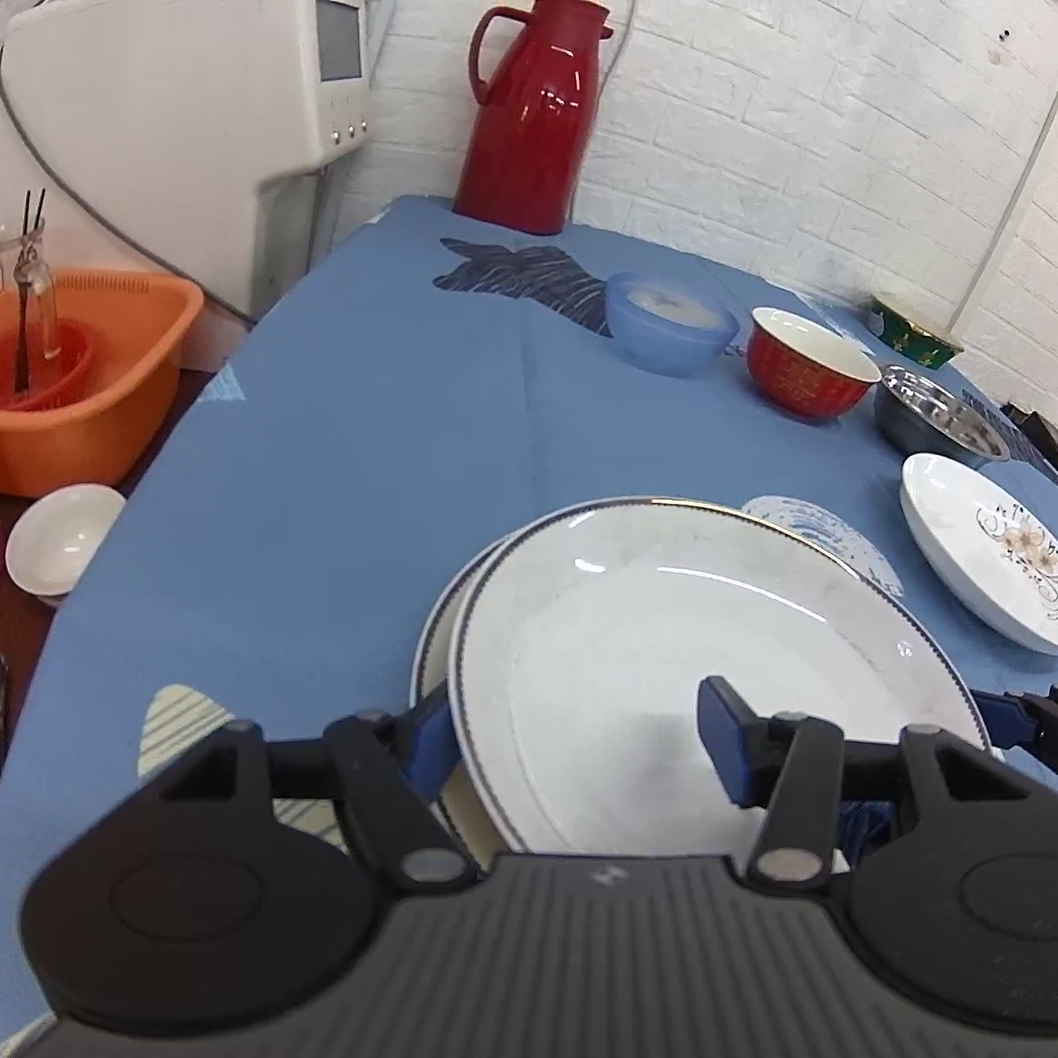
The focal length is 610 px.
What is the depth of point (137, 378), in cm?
34.3
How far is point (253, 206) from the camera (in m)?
0.444
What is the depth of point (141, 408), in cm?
38.1
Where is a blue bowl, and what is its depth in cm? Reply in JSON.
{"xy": [670, 326], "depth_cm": 38.1}
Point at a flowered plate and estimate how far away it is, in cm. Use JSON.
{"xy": [1003, 554], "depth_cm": 38.0}
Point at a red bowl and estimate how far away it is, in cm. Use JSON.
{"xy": [812, 375], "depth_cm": 39.2}
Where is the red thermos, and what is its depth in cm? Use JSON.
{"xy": [535, 123], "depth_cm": 54.1}
